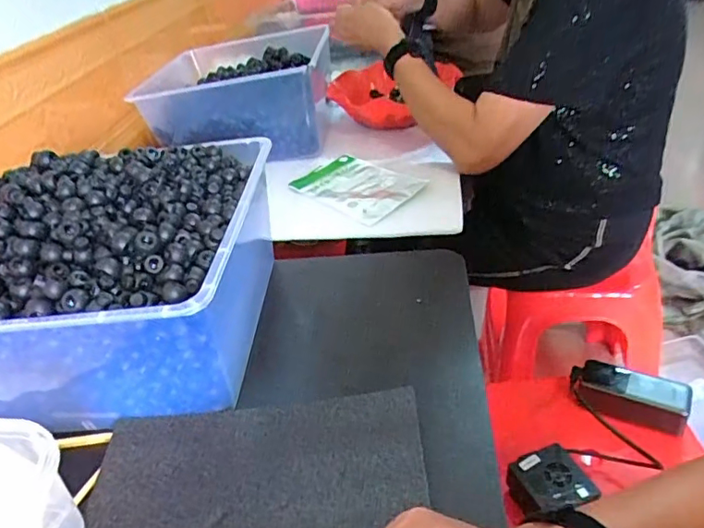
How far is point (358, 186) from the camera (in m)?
0.735
